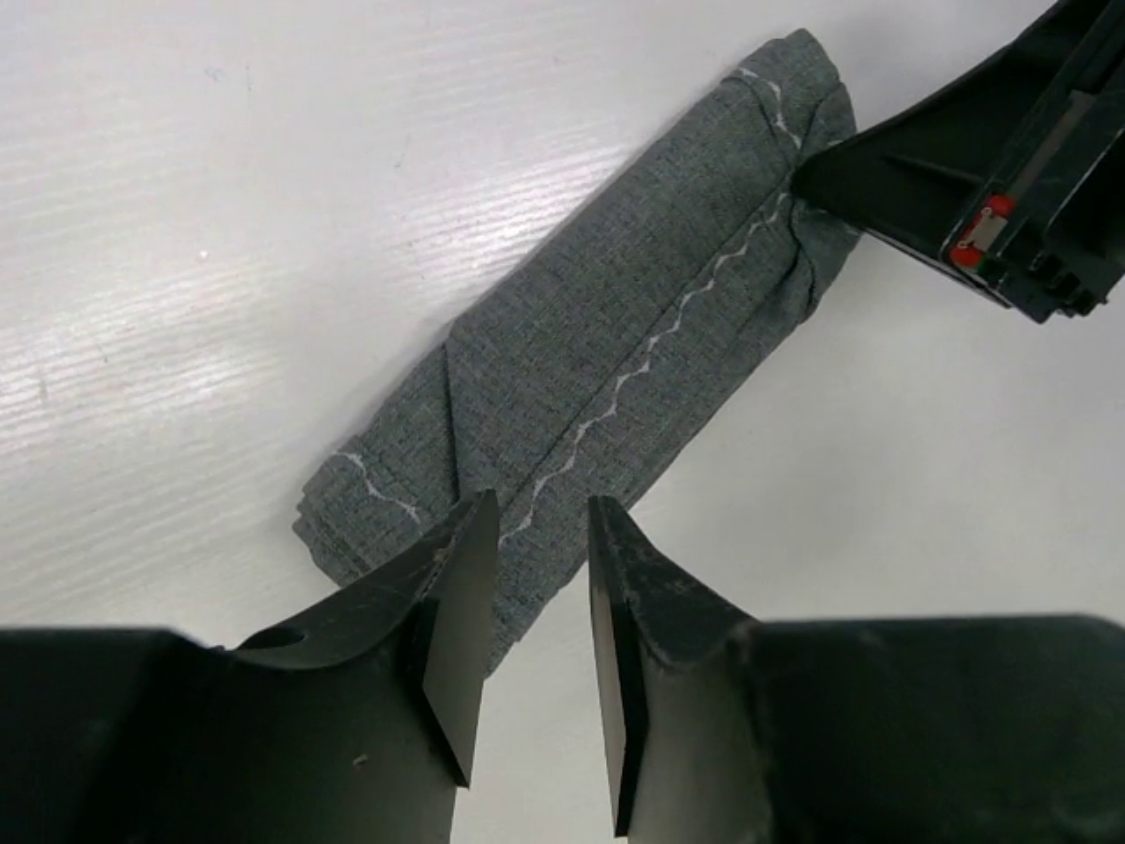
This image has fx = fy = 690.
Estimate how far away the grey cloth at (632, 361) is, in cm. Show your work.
Physical span ≈ 9.1 cm
Edge pixels: (524, 264), (703, 424)
Apparent span = sqrt((703 - 524)^2 + (424 - 264)^2) = 240 px
Distance from the camera = focal length * physical span / apparent span = 690 * 9.1 / 240 = 26.2 cm
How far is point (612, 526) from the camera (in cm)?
11.7
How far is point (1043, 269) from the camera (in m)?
0.197
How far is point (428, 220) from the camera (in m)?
0.233
